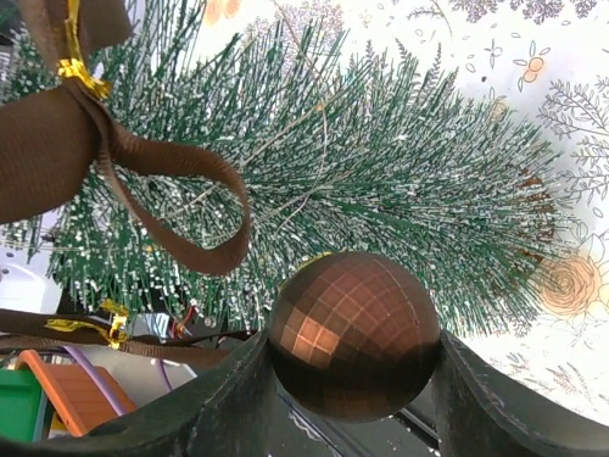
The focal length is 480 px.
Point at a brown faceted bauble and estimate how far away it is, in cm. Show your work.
Position in the image: (353, 324)
Opposite edges: (268, 336), (439, 336)
Apparent span = 439 - 268 = 171 px
Real span ≈ 4.6 cm
Depth = focal length * real span / apparent span = 480 * 4.6 / 171 = 12.9 cm
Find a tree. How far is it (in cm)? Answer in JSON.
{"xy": [361, 155], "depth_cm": 18.5}
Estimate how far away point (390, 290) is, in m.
0.12
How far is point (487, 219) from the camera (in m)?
0.23
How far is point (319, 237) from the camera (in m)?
0.19
